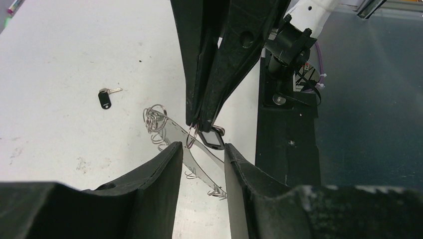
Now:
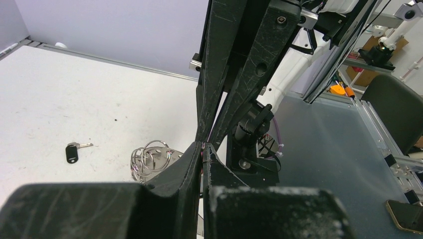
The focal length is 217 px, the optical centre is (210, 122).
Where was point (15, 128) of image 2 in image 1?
[51, 79]
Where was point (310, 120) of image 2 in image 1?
[363, 40]
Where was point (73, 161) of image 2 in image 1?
[107, 106]
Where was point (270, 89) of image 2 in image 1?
[309, 7]
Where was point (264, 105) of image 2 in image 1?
[302, 30]
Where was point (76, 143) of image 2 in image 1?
[107, 88]
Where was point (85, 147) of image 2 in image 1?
[115, 92]
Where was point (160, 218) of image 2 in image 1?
on the gripper
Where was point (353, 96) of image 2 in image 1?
out of view
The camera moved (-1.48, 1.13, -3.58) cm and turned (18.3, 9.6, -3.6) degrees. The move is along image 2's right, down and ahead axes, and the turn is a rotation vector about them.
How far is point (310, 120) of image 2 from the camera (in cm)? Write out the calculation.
Match in image 1: (363, 40)
Lens distortion: small
Corrected for the turn = (363, 40) rotated by (-18.3, -9.6, 3.6) degrees = (309, 124)
Disparity in y = 124 - 120 = 4 px, too small to triangulate
Estimated depth ≈ 73.2 cm
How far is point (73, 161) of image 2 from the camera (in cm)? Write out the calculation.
Match in image 1: (107, 106)
Lens distortion: small
Corrected for the turn = (107, 106) rotated by (-18.3, -9.6, 3.6) degrees = (54, 170)
Disparity in x = 54 - 73 = -19 px
Pixels from centre = 54 - 210 = -156 px
Depth = (focal length * move right - pixels from centre * move ahead) / disparity = (217 * (-1.48) - (-156) * (-3.58)) / (-19) = (-321.16 - 558.48) / (-19) = -879.64 / (-19) = 46.3 cm
